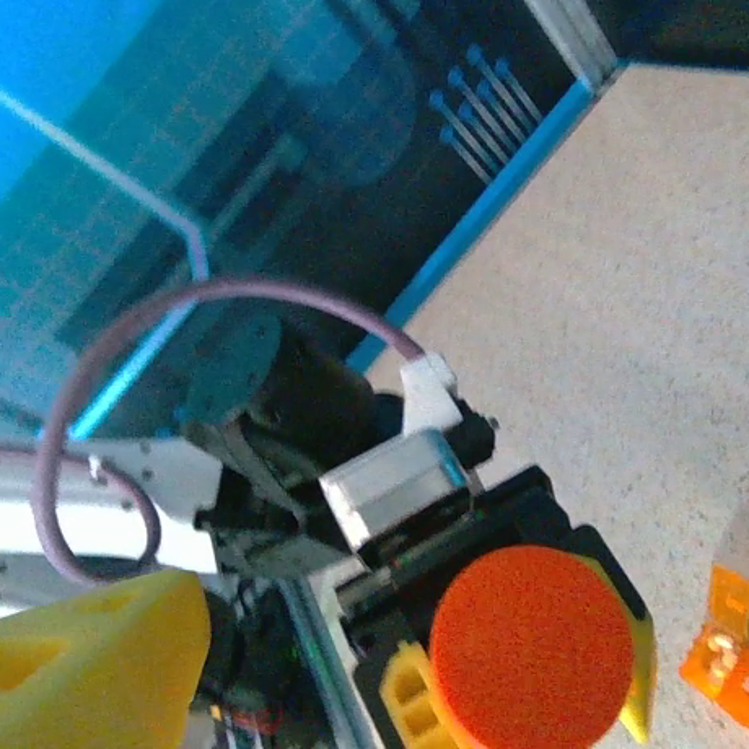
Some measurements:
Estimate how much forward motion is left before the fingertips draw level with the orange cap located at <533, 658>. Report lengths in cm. 3.6
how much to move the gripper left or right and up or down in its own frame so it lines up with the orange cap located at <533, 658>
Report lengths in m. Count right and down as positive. 0.014, 0.057
